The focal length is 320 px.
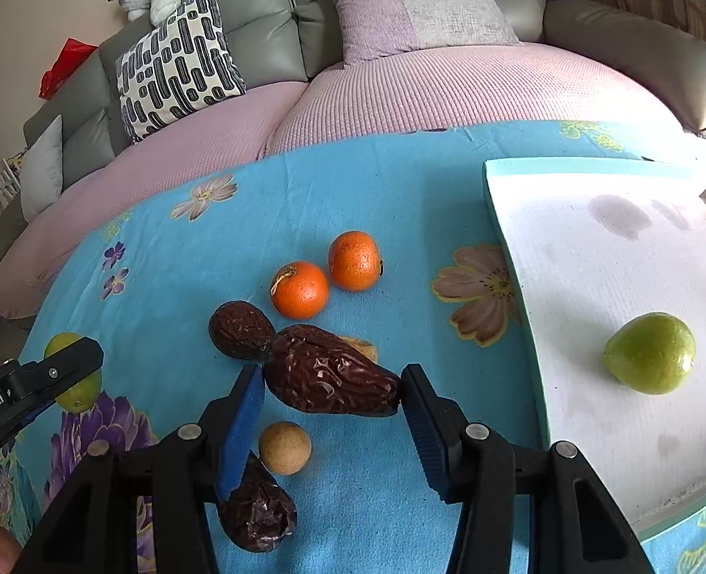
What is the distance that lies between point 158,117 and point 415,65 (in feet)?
2.139

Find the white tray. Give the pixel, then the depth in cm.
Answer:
(591, 296), 14.6 cm

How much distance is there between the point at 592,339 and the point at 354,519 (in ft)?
0.482

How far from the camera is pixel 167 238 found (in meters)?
0.290

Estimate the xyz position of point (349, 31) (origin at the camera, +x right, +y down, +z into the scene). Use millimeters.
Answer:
(4, -562, 536)

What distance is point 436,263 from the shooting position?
19.4 cm

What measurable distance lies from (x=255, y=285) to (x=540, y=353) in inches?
7.31

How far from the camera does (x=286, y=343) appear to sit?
114 mm

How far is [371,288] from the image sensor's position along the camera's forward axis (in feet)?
0.639

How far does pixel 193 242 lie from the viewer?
0.272 meters

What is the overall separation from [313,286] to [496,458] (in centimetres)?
13.6

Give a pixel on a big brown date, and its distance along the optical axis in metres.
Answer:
(331, 379), 0.107 metres

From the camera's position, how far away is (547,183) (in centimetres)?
19.7

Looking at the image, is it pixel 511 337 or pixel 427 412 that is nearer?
pixel 427 412

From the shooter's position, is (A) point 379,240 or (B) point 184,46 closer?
(A) point 379,240

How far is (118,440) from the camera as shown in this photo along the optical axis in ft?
0.501

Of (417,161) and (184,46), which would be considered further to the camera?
(184,46)

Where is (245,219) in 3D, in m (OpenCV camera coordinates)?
(-0.096, -0.061, 0.271)

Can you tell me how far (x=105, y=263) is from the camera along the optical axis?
11.81 inches
